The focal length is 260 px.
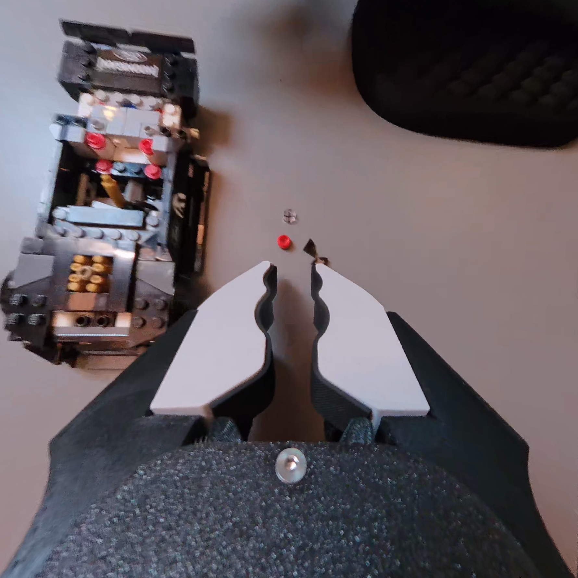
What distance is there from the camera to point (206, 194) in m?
0.157

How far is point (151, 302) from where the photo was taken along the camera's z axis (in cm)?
12.0

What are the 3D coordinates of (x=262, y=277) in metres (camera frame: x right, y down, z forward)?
(-0.011, -0.005, 0.111)

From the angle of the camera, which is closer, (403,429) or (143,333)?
(403,429)

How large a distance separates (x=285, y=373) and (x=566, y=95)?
0.259 metres

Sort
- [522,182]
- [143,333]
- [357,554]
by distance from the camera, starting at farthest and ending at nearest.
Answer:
[522,182] > [143,333] > [357,554]

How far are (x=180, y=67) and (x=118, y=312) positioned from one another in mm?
131

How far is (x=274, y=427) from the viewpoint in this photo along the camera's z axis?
5.59 inches

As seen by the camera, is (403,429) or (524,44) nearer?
(403,429)

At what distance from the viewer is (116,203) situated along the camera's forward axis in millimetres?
135

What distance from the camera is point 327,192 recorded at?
0.165 m

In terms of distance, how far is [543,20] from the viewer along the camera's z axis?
0.575 ft

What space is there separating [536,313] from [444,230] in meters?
0.080

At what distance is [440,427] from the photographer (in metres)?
0.059

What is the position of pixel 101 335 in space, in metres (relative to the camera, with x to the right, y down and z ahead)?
(-0.083, 0.020, 0.118)

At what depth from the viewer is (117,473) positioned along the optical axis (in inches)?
2.05

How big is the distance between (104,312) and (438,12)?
0.272 m

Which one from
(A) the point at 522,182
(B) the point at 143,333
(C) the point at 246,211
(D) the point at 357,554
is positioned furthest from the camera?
(A) the point at 522,182

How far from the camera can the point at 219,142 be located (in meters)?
0.163

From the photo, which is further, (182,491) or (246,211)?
(246,211)

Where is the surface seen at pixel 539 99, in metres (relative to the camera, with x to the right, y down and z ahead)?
(0.165, -0.126, 0.166)

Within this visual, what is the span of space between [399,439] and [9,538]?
183mm

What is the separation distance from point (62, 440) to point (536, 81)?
1.137 ft
